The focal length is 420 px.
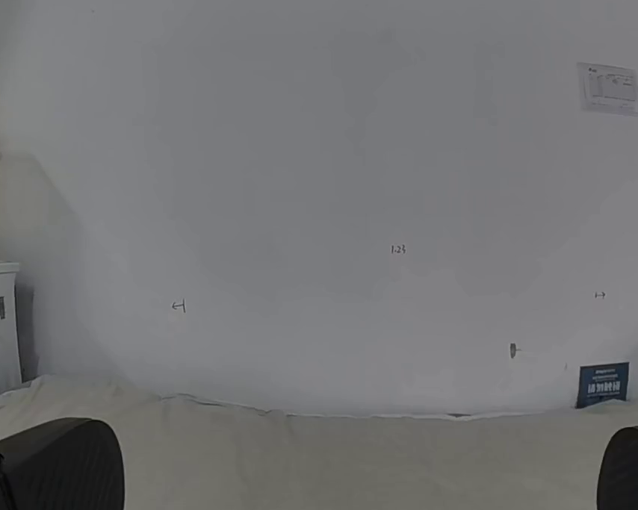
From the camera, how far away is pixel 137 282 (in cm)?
127.2

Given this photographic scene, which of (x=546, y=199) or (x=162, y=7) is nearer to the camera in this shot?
(x=546, y=199)

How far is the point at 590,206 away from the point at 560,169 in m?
0.143

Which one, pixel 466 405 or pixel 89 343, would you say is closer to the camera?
pixel 466 405

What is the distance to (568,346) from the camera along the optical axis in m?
1.081

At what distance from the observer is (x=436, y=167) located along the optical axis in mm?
1125

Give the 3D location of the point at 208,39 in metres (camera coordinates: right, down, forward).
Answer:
(-0.369, -0.674, 1.214)

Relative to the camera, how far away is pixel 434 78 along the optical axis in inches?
43.91

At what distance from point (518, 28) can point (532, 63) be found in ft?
0.406

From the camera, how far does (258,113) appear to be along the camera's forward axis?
3.924ft

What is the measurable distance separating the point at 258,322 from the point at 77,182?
78.8cm

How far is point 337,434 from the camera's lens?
98.6 centimetres

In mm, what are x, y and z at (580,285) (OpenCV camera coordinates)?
(747, 102, 1071)

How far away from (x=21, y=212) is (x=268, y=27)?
3.672ft

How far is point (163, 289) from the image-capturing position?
1258mm

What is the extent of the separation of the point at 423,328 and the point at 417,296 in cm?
9.0

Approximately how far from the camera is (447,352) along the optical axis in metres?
1.135

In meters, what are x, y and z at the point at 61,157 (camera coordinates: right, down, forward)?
(-0.919, -0.319, 1.315)

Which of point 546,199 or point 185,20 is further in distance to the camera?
point 185,20

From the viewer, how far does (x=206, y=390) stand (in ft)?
4.081

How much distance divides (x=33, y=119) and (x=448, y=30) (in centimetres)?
150.2
